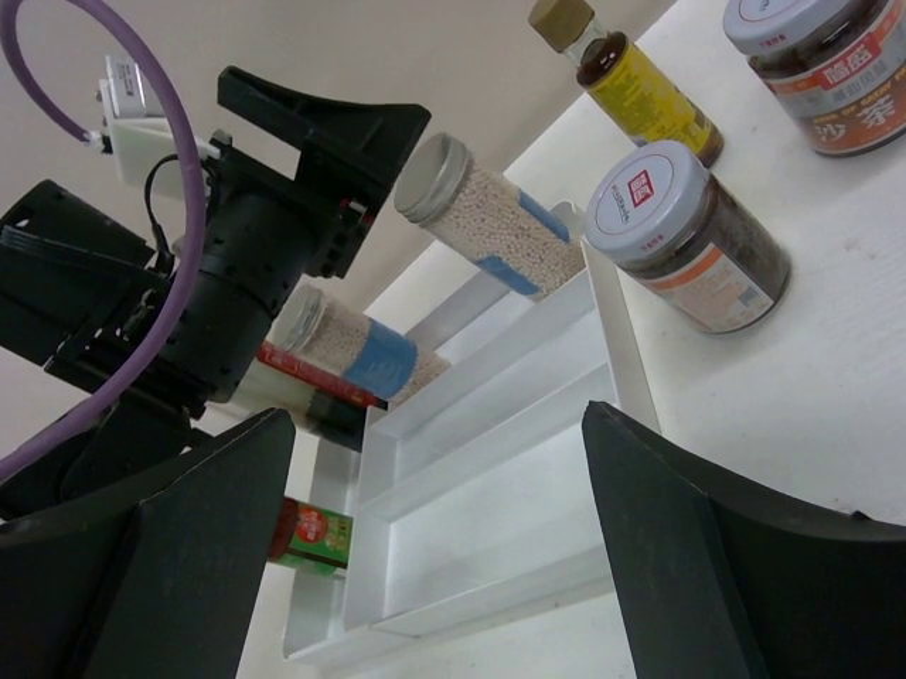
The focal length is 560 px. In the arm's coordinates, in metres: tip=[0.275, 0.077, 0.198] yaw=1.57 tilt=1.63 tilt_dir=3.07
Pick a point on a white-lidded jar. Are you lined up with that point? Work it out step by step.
White-lidded jar: pixel (460, 201)
Spot straight below the gripper: (783, 584)
Offset right in the image ~ -0.039 m
Offset up in the image ~ 0.210 m
Image right, in the arm's axes = (cos(yaw), sin(yaw)) = (cos(1.57), sin(1.57)) = (0.001, 1.000)
Image up, in the arm's axes = (-sin(yaw), cos(yaw)) = (-1.000, 0.001)
Move = offset right * image right + offset up * image up = -0.039 * (0.001, 1.000) + 0.210 * (-1.000, 0.001) = (-0.210, -0.039) m
Target = tip + move = (0.275, 0.077) + (-0.210, -0.039) = (0.065, 0.038) m
Length of the move = sqrt((-0.210)**2 + (-0.039)**2) = 0.214 m
Lined up (within 0.02 m)? 0.214 >= 0.02, so no
